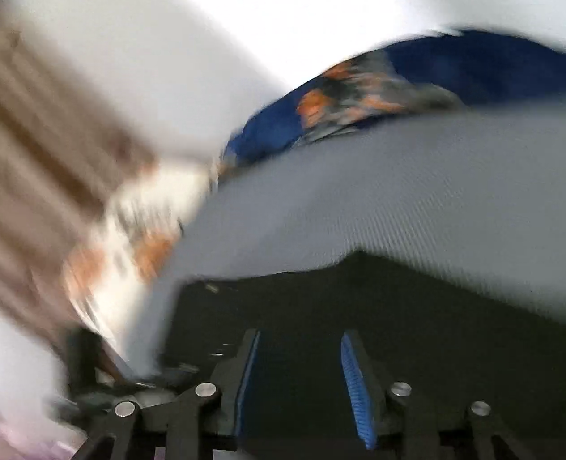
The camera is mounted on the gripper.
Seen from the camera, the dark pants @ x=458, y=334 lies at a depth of 16.8 cm.
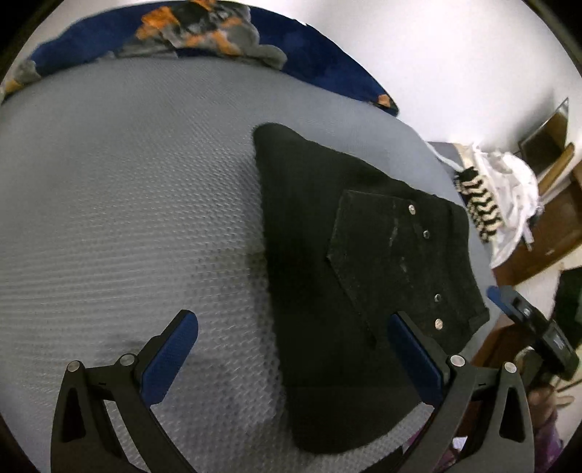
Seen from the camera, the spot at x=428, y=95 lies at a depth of 51.5 cm.
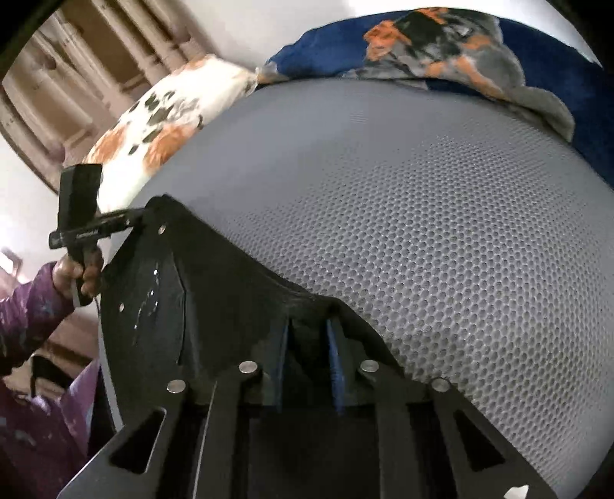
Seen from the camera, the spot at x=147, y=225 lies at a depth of 23.3 cm.
